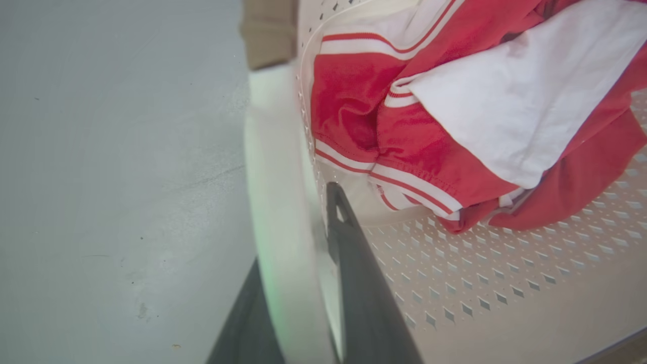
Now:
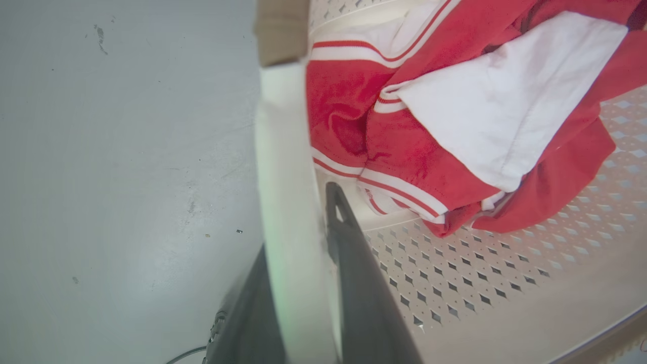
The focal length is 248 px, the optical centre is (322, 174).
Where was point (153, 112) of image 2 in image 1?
[54, 140]
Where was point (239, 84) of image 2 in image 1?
[199, 72]
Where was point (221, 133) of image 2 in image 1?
[180, 166]
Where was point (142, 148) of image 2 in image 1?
[53, 201]
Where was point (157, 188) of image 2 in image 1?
[94, 260]
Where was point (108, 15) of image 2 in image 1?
out of view
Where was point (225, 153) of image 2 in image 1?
[192, 199]
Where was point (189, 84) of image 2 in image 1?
[104, 80]
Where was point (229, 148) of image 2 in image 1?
[199, 190]
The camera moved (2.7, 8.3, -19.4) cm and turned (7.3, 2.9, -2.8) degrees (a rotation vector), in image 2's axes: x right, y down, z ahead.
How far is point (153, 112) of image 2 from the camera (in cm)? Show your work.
Same point in image 1: (54, 140)
Lens distortion: too large to triangulate
Depth ≈ 38.8 cm
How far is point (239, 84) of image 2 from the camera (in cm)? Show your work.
Same point in image 1: (199, 72)
Lens distortion: small
With the camera's turn undone = (199, 72) rotated by (-7.3, -2.9, 2.8) degrees = (193, 99)
Disparity in x = 193 - 239 = -46 px
Pixels from centre = 193 - 322 = -129 px
Depth = (focal length * move right - pixels from centre * move ahead) / disparity = (248 * 2.7 - (-129) * (-19.4)) / (-46) = (669.6 - 2502.6) / (-46) = -1833 / (-46) = 39.8 cm
